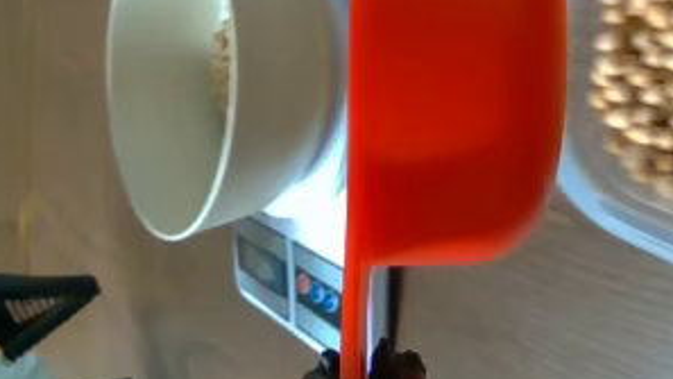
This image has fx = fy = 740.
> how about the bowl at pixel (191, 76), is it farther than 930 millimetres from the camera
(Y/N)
N.
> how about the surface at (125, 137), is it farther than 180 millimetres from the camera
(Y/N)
Y.
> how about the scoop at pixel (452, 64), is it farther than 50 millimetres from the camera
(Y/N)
Y.
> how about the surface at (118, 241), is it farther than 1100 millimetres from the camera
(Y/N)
N.
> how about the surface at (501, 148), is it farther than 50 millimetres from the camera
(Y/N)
Y.
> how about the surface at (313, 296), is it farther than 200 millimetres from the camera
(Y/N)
Y.
